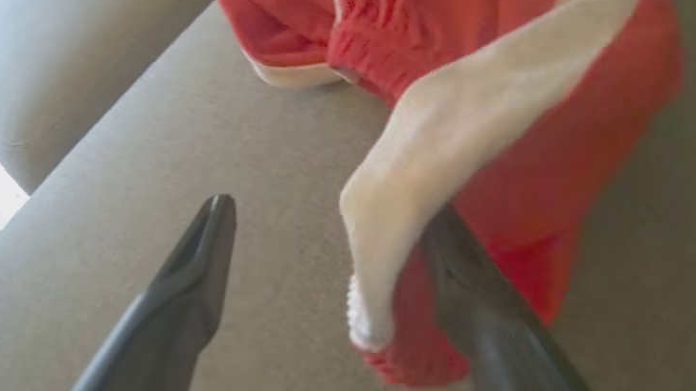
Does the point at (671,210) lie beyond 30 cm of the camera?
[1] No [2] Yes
[1]
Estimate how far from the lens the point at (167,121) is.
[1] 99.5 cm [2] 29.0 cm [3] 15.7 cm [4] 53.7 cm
[2]
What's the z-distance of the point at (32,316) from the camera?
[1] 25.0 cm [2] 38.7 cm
[1]
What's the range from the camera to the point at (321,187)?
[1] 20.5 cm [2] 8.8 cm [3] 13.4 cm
[1]
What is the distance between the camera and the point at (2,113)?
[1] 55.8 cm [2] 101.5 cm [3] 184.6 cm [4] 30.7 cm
[1]
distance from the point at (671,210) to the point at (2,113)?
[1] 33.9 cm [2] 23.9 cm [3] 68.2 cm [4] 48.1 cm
[3]
